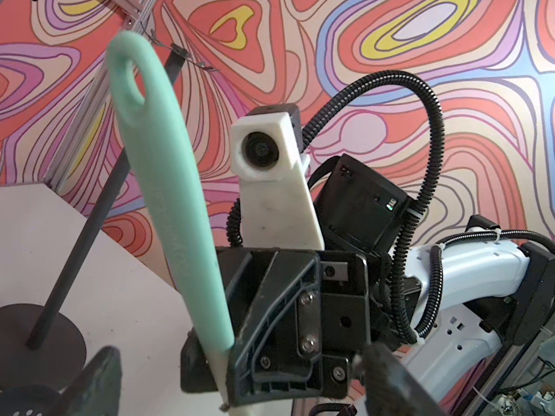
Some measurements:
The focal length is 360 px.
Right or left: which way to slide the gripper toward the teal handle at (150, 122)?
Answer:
left
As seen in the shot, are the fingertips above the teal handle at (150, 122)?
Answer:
no
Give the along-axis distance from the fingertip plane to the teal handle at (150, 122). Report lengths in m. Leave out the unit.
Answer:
0.030
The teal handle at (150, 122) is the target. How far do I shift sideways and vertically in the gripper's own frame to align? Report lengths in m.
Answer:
0.025 left, 0.053 up
